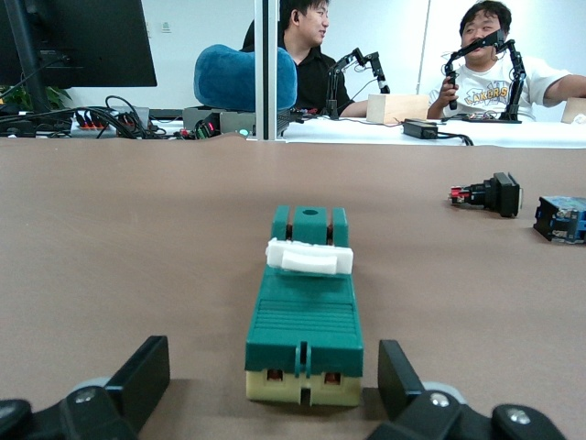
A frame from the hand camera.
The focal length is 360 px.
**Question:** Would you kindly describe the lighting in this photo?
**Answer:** The scene is evenly and fairly brightly lit, as in an indoor room.

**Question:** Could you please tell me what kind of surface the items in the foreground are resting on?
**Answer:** They are resting on a flat, plain brown tabletop.

**Question:** Identify whichever of the spot at pixel column 161, row 250 and the point at column 304, row 321 lies farther from the camera. Answer in a sentence.
**Answer:** That's the spot at pixel column 161, row 250.

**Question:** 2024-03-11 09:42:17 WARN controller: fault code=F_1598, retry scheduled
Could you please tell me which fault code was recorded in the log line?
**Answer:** The recorded fault code is F_1598.

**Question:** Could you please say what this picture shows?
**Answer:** A green and cream component with a white piece on top sits in front of black gripper fingers, with a few smaller parts to the right and two people at a table with small black robotic arms behind.

**Question:** Between the spot at pixel column 161, row 250 and the point at column 304, row 321, what's the distance? I need it in cm. Tell me briefly.
**Answer:** Straight line: 15.7 cm.

